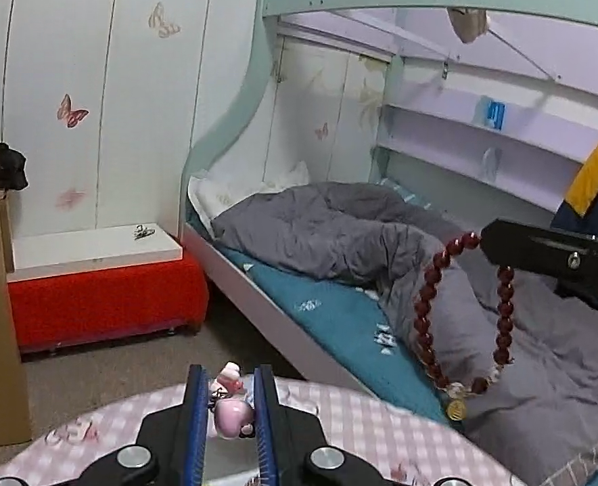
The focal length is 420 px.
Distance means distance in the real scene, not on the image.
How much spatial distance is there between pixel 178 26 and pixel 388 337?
4.552ft

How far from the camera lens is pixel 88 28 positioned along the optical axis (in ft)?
4.177

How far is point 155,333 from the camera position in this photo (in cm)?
162.4

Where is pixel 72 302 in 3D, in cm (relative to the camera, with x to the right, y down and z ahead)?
(-76.7, 19.6, 126.7)

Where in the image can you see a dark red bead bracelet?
[465, 324]

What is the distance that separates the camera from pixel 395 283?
1.268 metres

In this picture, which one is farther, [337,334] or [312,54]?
[312,54]

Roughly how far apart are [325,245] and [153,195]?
786 millimetres

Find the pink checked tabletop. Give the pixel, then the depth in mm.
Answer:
(371, 439), 398 mm

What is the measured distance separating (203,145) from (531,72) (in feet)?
5.099

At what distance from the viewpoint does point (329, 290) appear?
4.379 feet

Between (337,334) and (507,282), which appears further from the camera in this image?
(337,334)

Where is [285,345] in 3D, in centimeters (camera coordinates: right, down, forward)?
(-3.8, 30.5, 122.6)

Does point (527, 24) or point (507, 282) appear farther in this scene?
point (527, 24)

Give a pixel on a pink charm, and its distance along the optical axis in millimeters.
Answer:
[232,415], 112 millimeters

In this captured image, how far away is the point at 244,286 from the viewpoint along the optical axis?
1.390 m

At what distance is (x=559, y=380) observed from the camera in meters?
0.833

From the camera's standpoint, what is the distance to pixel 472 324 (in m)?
0.913

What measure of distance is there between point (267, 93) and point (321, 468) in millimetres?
1909

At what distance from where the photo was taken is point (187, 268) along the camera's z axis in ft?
4.961
